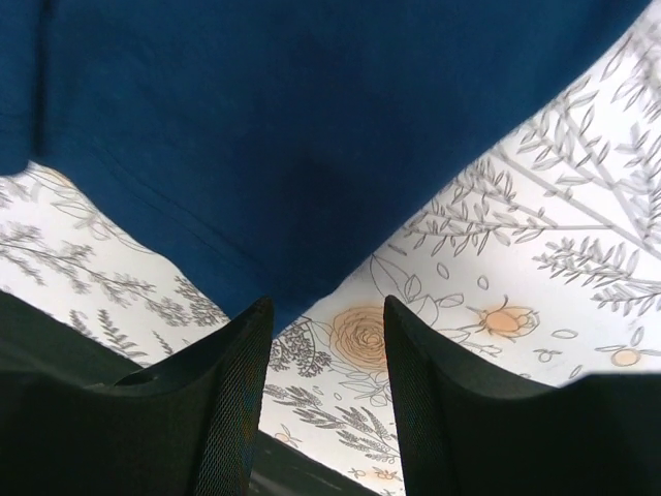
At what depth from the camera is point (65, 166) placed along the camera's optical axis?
0.515 feet

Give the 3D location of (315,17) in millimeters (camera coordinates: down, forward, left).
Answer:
(-63, 108, 4)

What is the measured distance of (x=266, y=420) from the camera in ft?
0.754

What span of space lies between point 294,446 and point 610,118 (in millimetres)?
222

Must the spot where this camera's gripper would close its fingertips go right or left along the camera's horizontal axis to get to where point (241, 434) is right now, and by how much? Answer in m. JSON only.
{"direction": "left", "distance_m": 0.020}

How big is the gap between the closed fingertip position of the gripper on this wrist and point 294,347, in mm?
52

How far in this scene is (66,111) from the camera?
0.469 feet

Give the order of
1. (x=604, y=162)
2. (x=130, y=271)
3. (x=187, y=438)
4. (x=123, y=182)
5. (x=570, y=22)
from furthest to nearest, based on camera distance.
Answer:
(x=130, y=271)
(x=123, y=182)
(x=604, y=162)
(x=570, y=22)
(x=187, y=438)

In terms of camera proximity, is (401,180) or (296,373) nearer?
(401,180)

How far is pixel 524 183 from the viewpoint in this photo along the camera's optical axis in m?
0.127

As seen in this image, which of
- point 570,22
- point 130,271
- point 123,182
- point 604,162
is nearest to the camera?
point 570,22

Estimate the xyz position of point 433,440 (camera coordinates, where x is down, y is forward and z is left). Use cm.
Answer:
(3.5, 7.5, -1.9)

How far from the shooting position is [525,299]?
5.91 inches

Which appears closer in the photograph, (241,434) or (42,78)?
(241,434)

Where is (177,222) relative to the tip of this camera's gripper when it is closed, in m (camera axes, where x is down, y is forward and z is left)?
(-0.031, 0.011, 0.060)

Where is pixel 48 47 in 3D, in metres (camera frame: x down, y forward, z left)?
(-0.067, 0.131, 0.092)

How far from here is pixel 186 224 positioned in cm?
16.0

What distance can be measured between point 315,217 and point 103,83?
3.30 inches

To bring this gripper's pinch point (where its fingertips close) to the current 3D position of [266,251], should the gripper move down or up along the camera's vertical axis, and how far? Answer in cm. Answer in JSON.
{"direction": "up", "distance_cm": 2.0}

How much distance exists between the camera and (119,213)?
16.4 cm

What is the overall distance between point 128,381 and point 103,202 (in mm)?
114

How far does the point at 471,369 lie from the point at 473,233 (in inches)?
2.71

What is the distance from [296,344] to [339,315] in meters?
0.030

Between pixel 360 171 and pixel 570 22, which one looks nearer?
pixel 570 22

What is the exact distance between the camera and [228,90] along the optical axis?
126 mm

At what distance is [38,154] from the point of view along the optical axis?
15.5cm

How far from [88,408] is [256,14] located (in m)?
0.108
